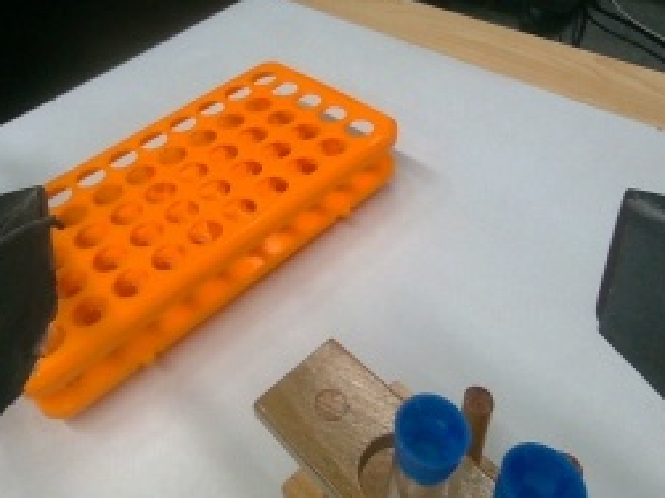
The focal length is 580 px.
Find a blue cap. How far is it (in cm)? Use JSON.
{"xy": [430, 430], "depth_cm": 12.8}
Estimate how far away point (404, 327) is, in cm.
29.0
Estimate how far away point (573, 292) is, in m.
0.289
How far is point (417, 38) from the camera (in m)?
0.532
